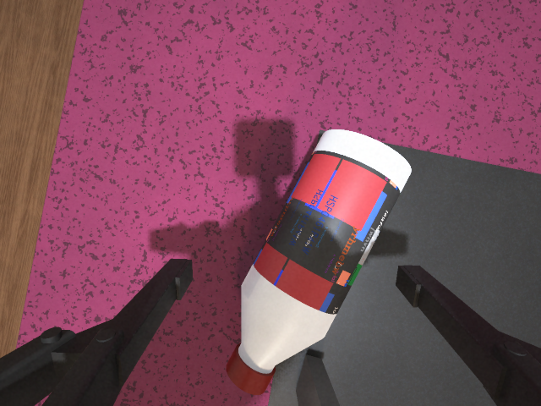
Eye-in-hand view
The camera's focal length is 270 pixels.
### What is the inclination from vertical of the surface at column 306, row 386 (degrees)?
0

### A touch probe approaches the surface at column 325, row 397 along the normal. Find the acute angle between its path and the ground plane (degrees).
0

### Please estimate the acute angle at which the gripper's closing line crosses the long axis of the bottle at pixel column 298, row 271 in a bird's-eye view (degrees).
63

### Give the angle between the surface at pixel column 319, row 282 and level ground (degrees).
8

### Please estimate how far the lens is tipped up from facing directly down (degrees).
2

